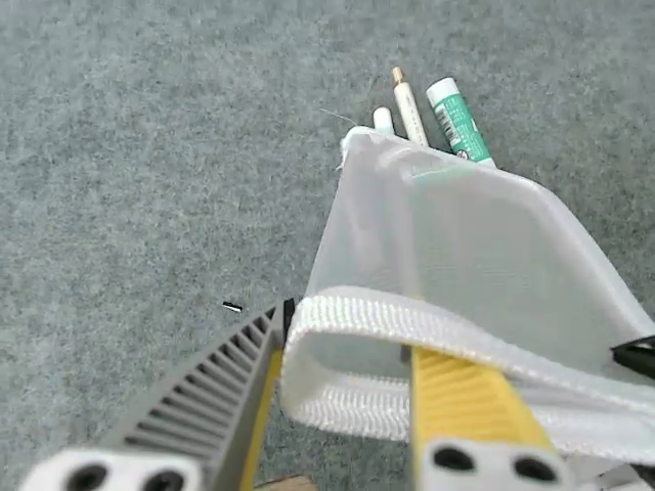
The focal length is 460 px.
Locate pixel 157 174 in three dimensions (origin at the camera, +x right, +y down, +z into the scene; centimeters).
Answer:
(-9.3, -3.7, 27.2)

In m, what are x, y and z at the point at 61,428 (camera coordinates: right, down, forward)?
(-0.130, 0.097, 0.238)

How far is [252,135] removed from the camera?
0.29 meters

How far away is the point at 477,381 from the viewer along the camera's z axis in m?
0.09

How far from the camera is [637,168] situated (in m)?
0.32

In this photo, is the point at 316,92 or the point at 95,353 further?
the point at 316,92

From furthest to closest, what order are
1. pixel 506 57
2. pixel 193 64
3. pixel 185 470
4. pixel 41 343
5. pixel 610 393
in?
1. pixel 506 57
2. pixel 193 64
3. pixel 41 343
4. pixel 610 393
5. pixel 185 470

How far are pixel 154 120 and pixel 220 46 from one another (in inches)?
2.53

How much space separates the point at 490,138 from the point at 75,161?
258mm

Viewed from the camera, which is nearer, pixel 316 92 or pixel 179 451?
pixel 179 451

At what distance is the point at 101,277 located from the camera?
0.840 ft

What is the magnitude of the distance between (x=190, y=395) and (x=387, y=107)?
0.825ft

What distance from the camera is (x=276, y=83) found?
0.29 m

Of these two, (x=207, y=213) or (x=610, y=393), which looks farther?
(x=207, y=213)

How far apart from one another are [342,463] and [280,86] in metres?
0.23

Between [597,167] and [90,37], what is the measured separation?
1.109 ft

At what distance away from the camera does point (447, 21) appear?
324 millimetres

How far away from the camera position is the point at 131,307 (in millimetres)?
255

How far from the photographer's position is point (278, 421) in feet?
0.85

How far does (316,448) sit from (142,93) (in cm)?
23.0

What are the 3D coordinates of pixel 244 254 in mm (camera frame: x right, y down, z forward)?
(-43, 9, 271)

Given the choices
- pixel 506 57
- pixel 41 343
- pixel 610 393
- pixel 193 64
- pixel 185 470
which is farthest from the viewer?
pixel 506 57

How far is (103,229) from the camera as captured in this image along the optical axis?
261 millimetres
